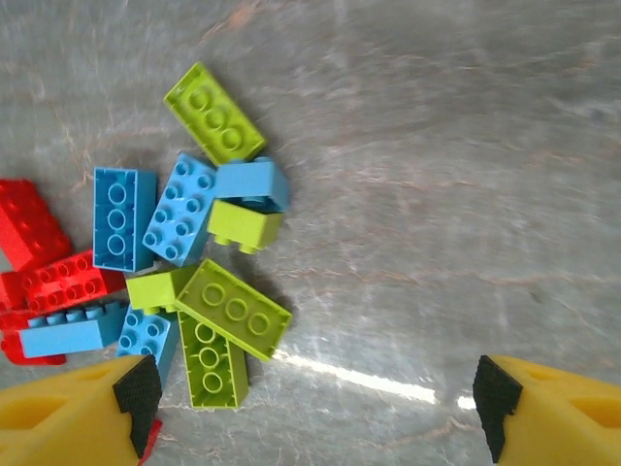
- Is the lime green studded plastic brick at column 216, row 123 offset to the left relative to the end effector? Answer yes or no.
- yes
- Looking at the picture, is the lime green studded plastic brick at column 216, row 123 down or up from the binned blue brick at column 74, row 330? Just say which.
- up
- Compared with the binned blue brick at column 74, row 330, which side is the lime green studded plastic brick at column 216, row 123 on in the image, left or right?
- right
